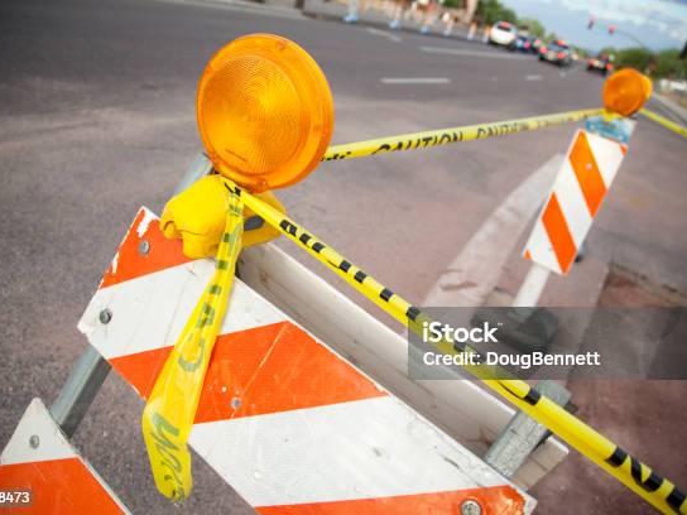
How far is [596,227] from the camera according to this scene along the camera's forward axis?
5512 millimetres

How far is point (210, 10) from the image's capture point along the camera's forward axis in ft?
39.7

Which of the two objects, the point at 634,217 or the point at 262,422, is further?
the point at 634,217

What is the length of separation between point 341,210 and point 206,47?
595cm

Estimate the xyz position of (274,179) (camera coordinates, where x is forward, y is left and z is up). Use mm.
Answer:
(869, 133, 150)

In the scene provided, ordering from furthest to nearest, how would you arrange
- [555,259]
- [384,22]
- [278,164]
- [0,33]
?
[384,22]
[0,33]
[555,259]
[278,164]

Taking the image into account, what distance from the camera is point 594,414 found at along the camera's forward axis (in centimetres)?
264

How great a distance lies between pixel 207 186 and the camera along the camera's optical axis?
0.93 m

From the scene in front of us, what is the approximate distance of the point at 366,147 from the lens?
122 centimetres

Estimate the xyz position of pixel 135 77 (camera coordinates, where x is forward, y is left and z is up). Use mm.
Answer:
(6058, 2814, 2436)

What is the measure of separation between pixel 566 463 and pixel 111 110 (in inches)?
207

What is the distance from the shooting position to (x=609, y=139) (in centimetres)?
254

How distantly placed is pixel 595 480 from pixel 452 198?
343cm

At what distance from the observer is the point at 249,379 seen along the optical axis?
93 cm

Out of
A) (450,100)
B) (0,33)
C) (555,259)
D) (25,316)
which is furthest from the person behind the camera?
(450,100)

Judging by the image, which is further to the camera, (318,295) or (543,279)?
(543,279)

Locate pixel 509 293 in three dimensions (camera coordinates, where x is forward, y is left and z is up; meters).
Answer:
(3.57, -1.31, -0.28)

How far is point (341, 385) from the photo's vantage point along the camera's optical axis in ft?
2.82

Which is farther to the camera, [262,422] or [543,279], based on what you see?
[543,279]

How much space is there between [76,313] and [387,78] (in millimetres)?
9469

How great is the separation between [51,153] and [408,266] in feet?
10.3

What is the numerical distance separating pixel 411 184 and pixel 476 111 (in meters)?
5.50

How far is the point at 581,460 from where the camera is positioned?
233 cm
